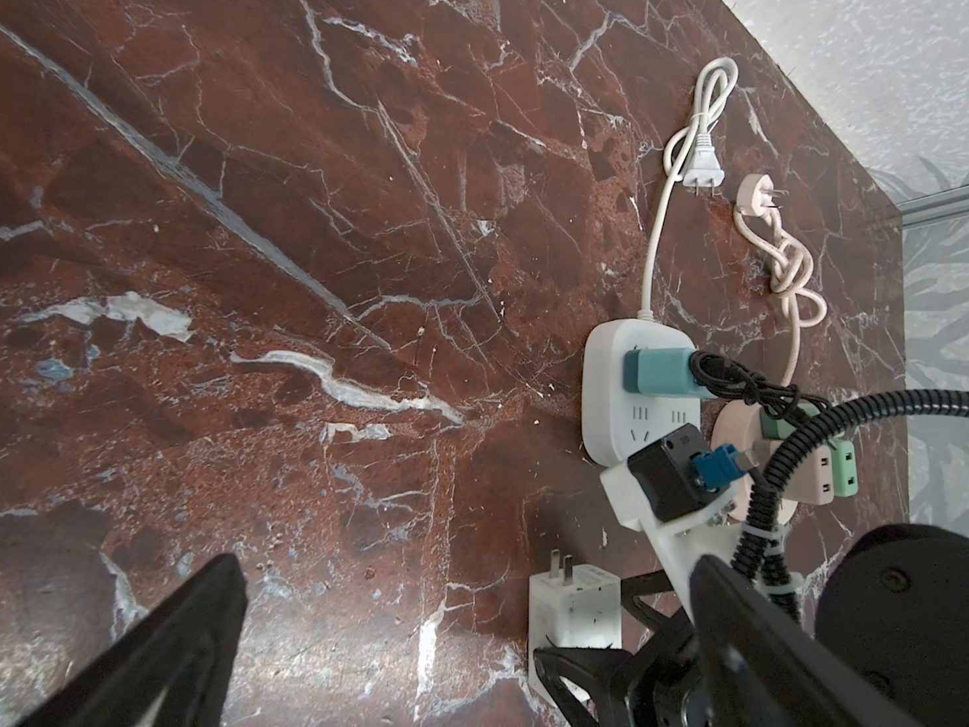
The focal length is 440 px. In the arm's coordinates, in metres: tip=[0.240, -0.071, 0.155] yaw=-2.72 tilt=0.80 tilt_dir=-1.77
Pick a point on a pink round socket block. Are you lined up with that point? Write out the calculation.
Pink round socket block: pixel (739, 429)
Going straight down, the gripper lands at: (312, 485)
Offset right in the image ≈ 0.339 m
Offset up in the image ≈ 0.018 m
Image right, in the arm's axes = (cos(yaw), sin(yaw)) = (cos(-2.72), sin(-2.72)) = (-0.912, -0.409)
Image up, in the arm's axes = (-sin(yaw), cos(yaw)) = (0.409, -0.912)
Move = offset right · image right + offset up · image up = 0.339 · (-0.912, -0.409) + 0.018 · (0.409, -0.912) = (-0.302, -0.155) m
New position = tip + move = (0.240, -0.071) + (-0.302, -0.155) = (-0.062, -0.226) m
Length of the move = √((-0.302)² + (-0.155)²) = 0.339 m
Lined up (within 0.02 m)? 0.339 ≥ 0.02, so no
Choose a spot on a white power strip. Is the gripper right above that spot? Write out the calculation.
White power strip: pixel (603, 417)
Going straight down, the gripper lands at: (312, 485)
Offset right in the image ≈ 0.176 m
Offset up in the image ≈ 0.029 m
Image right, in the arm's axes = (cos(yaw), sin(yaw)) = (cos(-2.72), sin(-2.72)) = (-0.912, -0.409)
Image up, in the arm's axes = (-sin(yaw), cos(yaw)) = (0.409, -0.912)
Move = offset right · image right + offset up · image up = 0.176 · (-0.912, -0.409) + 0.029 · (0.409, -0.912) = (-0.149, -0.098) m
New position = tip + move = (0.240, -0.071) + (-0.149, -0.098) = (0.091, -0.169) m
Length of the move = √((-0.149)² + (-0.098)²) = 0.178 m
Lined up (within 0.02 m)? 0.178 ≥ 0.02, so no
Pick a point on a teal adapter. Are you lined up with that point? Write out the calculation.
Teal adapter: pixel (660, 373)
Going straight down, the gripper lands at: (312, 485)
Offset right in the image ≈ 0.187 m
Offset up in the image ≈ 0.054 m
Image right, in the arm's axes = (cos(yaw), sin(yaw)) = (cos(-2.72), sin(-2.72)) = (-0.912, -0.409)
Image up, in the arm's axes = (-sin(yaw), cos(yaw)) = (0.409, -0.912)
Move = offset right · image right + offset up · image up = 0.187 · (-0.912, -0.409) + 0.054 · (0.409, -0.912) = (-0.148, -0.126) m
New position = tip + move = (0.240, -0.071) + (-0.148, -0.126) = (0.092, -0.197) m
Length of the move = √((-0.148)² + (-0.126)²) = 0.194 m
Lined up (within 0.02 m)? 0.194 ≥ 0.02, so no
